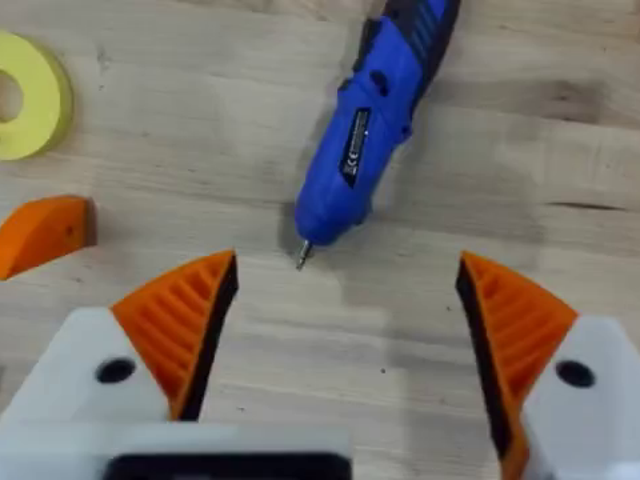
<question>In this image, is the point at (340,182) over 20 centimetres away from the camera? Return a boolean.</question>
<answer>True</answer>
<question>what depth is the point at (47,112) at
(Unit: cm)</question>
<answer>Approx. 35 centimetres.</answer>
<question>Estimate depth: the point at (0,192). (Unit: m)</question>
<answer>Approx. 0.38 metres.</answer>
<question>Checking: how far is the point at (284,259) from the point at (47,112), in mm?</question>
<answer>Approx. 199 millimetres.</answer>
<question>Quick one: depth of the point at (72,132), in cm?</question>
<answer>Approx. 37 centimetres.</answer>
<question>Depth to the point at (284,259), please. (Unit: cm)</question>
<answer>Approx. 37 centimetres.</answer>
